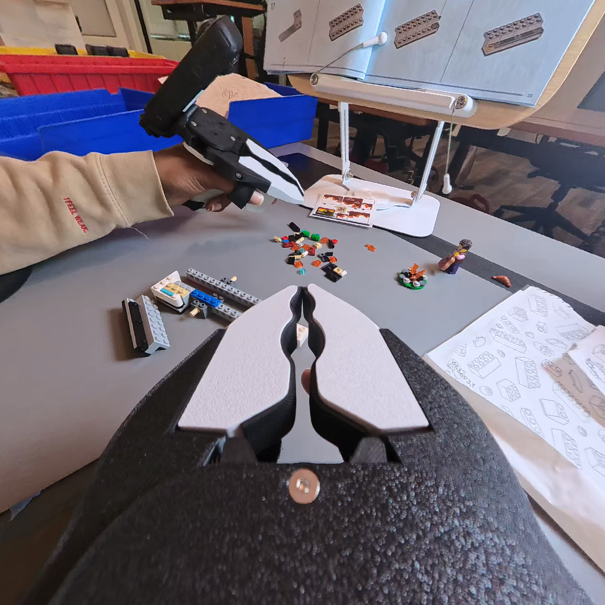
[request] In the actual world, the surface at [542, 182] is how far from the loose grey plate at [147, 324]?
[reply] about 3963 mm
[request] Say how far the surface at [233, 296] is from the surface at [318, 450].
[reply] about 160 mm
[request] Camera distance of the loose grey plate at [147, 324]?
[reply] about 227 mm
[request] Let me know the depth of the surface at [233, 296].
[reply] about 263 mm
